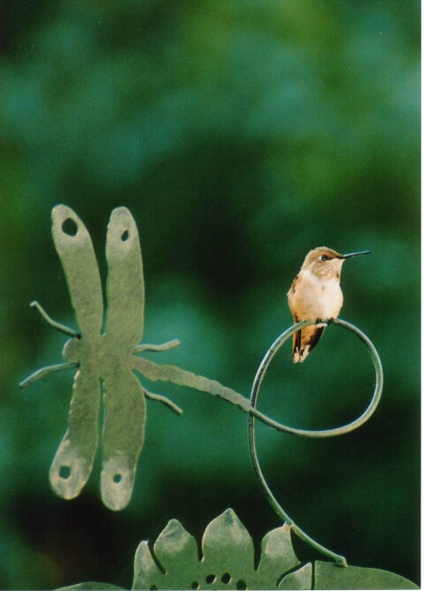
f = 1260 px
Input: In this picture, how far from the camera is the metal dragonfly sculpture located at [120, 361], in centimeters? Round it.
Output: 63 centimeters
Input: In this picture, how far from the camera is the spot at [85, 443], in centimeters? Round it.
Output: 63 centimeters
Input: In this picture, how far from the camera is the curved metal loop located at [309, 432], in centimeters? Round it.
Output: 68 centimeters
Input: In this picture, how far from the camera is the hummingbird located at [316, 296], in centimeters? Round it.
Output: 78 centimeters
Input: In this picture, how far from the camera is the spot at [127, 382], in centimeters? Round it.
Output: 64 centimeters
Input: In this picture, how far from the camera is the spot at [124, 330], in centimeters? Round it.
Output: 64 centimeters
